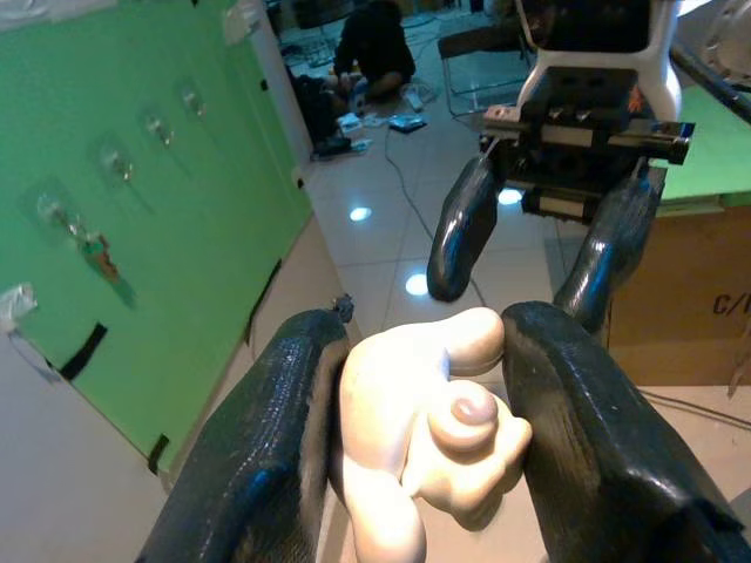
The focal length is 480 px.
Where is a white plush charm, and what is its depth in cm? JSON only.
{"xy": [428, 436], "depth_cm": 7.9}
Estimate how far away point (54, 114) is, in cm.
43.4
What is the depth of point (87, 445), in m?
0.448
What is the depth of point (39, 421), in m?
0.407
